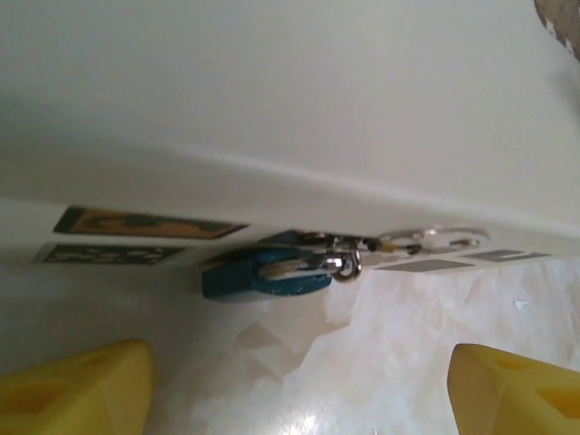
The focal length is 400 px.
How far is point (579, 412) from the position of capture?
7.1 centimetres

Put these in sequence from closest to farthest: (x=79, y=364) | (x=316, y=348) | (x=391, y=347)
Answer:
(x=79, y=364), (x=316, y=348), (x=391, y=347)

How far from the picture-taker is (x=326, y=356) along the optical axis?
13.7 centimetres

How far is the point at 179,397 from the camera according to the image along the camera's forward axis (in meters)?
0.11

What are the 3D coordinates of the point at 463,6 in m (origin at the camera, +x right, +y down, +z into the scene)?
(0.028, -0.035, 0.065)

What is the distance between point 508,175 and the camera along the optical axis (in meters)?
0.06

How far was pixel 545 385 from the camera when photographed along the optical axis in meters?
0.07

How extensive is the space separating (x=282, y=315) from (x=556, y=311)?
0.22m

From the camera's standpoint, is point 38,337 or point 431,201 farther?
point 38,337

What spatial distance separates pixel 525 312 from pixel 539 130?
19.4 centimetres

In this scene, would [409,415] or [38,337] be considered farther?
[409,415]

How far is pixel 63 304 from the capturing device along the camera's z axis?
95 mm

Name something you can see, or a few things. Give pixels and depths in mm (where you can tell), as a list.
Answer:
- blue padlock (261, 275): 82 mm
- cream box (283, 81)

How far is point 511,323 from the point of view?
0.22 m

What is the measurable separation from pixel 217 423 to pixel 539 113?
0.11 metres

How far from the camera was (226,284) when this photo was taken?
9.1cm

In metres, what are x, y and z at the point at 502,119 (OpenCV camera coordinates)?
(0.035, -0.016, 0.064)
